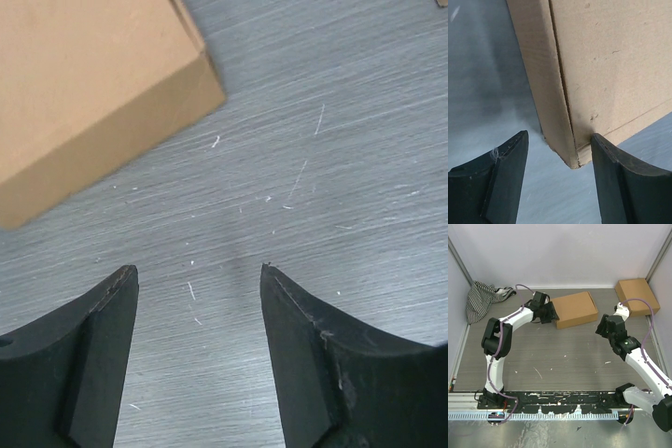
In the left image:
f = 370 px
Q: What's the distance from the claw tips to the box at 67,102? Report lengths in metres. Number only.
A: 0.227
